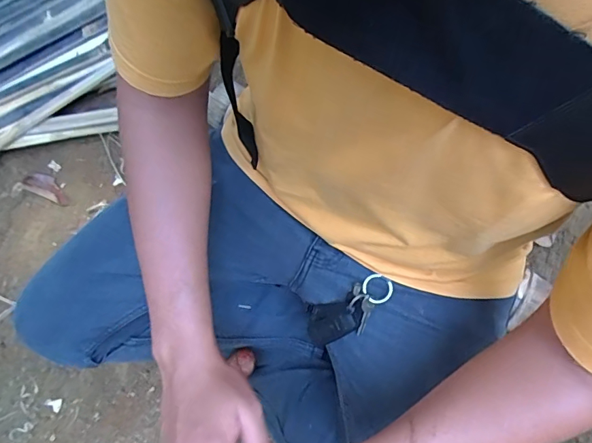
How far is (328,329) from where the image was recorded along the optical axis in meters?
0.509

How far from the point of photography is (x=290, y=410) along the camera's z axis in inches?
22.51

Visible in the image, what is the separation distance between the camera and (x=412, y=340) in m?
0.490

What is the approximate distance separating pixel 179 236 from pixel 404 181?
209 millimetres

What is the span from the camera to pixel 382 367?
0.493 meters

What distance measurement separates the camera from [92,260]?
0.535 meters

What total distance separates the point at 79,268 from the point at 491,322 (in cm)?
49.0

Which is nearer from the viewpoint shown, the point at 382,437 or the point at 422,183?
the point at 422,183

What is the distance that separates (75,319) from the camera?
52.5 centimetres

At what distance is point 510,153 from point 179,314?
0.943 feet

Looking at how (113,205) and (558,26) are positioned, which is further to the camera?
(113,205)

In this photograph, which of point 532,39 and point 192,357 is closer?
point 532,39

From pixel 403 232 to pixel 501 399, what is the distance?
15.2cm

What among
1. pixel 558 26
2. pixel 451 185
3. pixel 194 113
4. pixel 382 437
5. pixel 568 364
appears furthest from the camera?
pixel 194 113

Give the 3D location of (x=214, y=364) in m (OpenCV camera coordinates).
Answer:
(-0.069, 0.121, 0.372)

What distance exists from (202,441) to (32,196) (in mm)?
736

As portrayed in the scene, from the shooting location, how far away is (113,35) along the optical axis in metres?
0.367

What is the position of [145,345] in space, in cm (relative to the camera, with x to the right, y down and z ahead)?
(-19.2, 15.8, 56.0)

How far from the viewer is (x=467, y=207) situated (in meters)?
0.306

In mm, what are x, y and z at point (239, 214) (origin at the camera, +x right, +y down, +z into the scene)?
(-67, -9, 526)

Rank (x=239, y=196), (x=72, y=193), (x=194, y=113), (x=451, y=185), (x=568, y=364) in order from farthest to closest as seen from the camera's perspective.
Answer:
(x=72, y=193), (x=239, y=196), (x=194, y=113), (x=568, y=364), (x=451, y=185)

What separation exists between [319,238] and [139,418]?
481 mm

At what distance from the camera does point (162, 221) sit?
40.0cm
